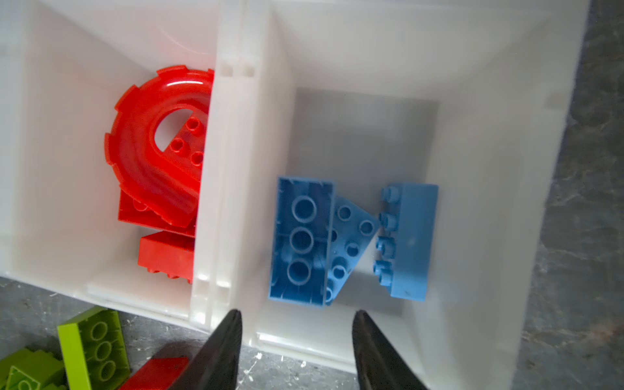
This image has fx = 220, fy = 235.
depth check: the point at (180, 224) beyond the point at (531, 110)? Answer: Yes.
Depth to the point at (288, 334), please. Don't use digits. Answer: Thirteen centimetres.
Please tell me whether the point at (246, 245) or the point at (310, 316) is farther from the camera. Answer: The point at (310, 316).
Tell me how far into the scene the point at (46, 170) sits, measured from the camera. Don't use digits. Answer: Twelve centimetres.
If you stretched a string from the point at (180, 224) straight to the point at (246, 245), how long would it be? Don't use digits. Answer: Six centimetres.
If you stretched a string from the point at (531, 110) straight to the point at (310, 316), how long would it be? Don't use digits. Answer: Fourteen centimetres.
